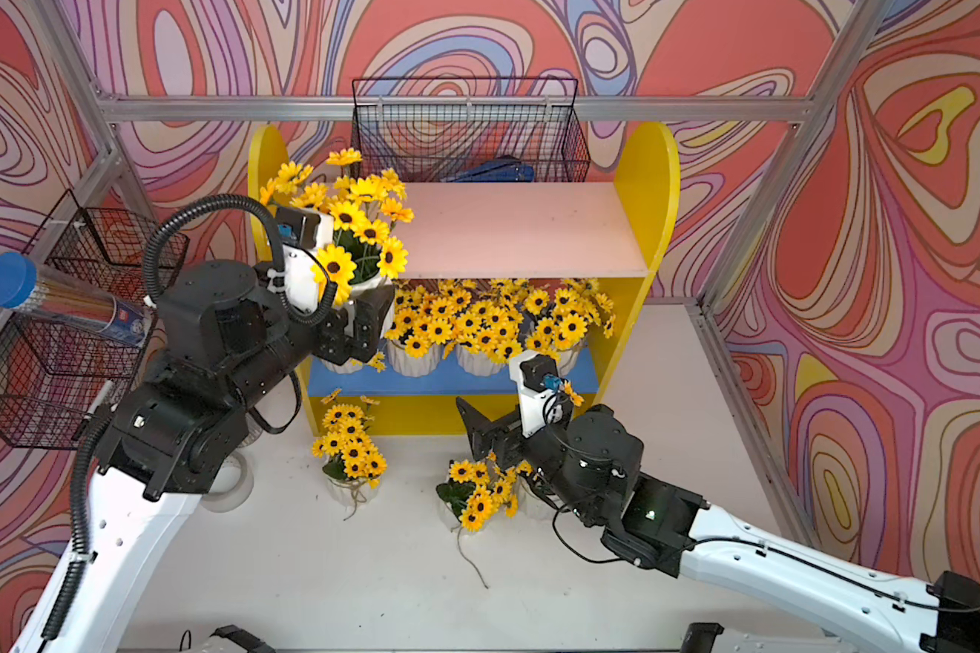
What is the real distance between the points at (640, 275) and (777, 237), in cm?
51.9
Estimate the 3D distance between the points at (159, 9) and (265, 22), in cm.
15.4
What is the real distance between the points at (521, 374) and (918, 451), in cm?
59.2
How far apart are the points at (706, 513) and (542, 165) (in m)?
0.720
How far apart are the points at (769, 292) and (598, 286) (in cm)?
41.3
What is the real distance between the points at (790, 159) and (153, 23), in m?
1.082
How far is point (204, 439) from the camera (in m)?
0.394
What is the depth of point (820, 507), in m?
0.928
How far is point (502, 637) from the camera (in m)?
0.796
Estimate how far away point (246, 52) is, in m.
0.864
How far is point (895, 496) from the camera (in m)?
0.768
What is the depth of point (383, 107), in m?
0.887
